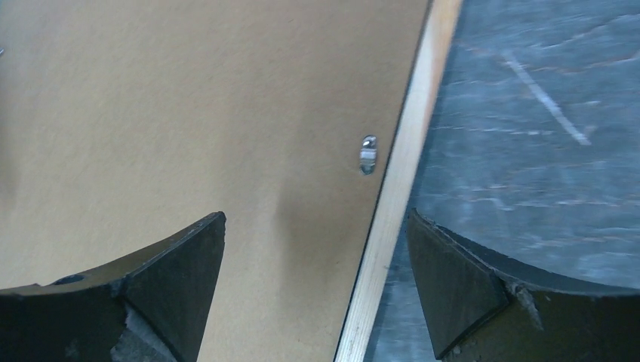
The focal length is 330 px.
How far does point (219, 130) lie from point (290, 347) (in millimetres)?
141

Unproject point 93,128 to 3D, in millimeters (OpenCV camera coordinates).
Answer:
(-156, -37, 225)

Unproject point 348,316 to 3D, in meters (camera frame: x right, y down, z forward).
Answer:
(0.017, 0.078, 0.190)

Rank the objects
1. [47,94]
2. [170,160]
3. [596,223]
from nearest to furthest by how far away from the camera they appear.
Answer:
[596,223], [170,160], [47,94]

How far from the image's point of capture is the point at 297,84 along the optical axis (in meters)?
0.204

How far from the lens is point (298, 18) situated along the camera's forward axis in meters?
0.206

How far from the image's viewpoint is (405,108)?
19.3cm

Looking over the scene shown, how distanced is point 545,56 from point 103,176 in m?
0.287

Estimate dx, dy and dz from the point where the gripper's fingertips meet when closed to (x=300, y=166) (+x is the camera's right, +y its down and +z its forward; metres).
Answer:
(-0.010, -0.026, 0.051)

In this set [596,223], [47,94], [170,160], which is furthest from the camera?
[47,94]

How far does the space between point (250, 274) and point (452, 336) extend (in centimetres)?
13.0

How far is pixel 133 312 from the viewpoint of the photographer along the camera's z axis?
0.076 metres

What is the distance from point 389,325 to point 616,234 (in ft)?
0.438

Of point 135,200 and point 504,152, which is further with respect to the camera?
point 135,200

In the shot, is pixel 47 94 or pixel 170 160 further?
pixel 47 94

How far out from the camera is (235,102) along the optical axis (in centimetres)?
21.0

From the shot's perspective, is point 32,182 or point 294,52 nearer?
point 294,52

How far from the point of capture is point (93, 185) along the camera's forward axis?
222 millimetres

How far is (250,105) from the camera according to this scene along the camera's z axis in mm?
208

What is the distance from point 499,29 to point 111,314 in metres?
0.226

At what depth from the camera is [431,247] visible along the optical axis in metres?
0.116

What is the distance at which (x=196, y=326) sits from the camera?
0.372 ft

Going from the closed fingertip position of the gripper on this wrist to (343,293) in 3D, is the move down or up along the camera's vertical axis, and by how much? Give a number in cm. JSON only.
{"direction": "down", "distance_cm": 4.9}

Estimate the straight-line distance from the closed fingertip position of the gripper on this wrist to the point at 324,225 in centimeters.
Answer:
4.7

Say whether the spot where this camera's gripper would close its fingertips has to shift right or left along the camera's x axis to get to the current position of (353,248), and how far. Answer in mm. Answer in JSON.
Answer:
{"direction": "right", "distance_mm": 22}

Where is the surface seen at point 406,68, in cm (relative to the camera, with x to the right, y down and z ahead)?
(5.3, -6.8, 19.5)

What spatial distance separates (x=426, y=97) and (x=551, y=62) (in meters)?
0.072
